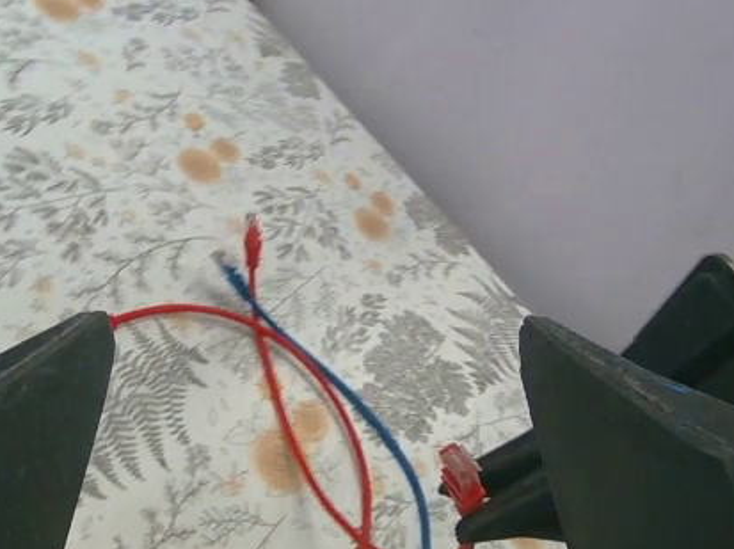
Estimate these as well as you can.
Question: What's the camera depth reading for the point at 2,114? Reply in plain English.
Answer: The camera is 0.506m from the point at 2,114.

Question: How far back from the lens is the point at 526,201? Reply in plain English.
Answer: Roughly 0.764m.

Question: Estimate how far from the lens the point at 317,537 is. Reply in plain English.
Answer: The depth is 0.465m.

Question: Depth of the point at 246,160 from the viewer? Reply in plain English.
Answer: About 0.637m.

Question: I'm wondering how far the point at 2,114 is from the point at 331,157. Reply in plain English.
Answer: The distance is about 0.321m.

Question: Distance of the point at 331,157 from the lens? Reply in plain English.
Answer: The camera is 0.719m from the point at 331,157.

